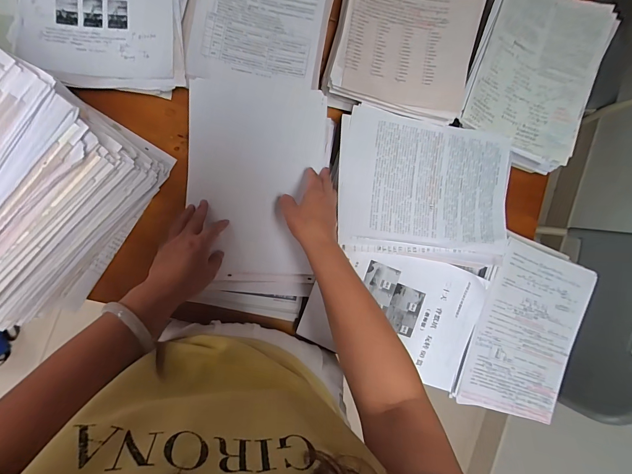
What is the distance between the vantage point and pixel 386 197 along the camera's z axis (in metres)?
0.529

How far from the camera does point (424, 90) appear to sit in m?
0.515

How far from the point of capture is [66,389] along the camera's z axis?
0.282 metres

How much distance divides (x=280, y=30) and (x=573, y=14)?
53.7cm

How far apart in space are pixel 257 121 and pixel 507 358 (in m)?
0.624

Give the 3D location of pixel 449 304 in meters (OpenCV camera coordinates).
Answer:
(0.233, 0.119, 0.556)

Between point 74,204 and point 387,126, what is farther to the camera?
point 387,126

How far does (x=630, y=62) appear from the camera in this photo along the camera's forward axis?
1238 millimetres

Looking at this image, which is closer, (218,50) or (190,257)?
(190,257)

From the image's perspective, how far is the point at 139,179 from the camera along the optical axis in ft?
1.464

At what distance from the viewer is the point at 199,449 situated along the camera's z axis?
23.9 cm

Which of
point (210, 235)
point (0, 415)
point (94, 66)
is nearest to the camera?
point (0, 415)

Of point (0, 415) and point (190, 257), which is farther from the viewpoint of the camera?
point (190, 257)

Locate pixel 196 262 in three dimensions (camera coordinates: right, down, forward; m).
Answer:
(-0.155, 0.033, 0.410)

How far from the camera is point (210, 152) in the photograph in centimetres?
50.8

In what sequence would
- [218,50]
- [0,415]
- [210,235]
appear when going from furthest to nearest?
[218,50] → [210,235] → [0,415]

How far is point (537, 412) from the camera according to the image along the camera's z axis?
1.980 feet

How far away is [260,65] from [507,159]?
466 millimetres

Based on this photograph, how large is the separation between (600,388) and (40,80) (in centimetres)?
128.2

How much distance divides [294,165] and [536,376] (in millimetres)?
606

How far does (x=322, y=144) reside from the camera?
0.532 meters

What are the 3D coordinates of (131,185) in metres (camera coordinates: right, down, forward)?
(-0.255, -0.071, 0.439)

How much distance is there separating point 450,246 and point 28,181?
1.866 ft
